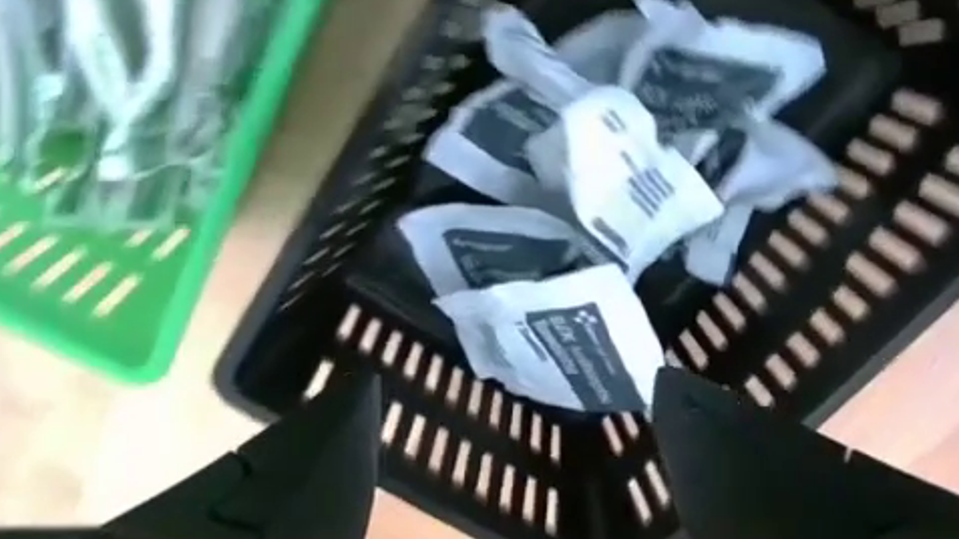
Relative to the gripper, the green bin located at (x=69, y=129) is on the left.
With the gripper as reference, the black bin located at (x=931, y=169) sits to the right.
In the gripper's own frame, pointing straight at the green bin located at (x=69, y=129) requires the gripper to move up.
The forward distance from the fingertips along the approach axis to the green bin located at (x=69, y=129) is 5 cm.
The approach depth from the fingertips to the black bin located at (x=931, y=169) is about 4 cm.
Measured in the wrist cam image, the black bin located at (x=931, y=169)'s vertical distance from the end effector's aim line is 3 cm up.
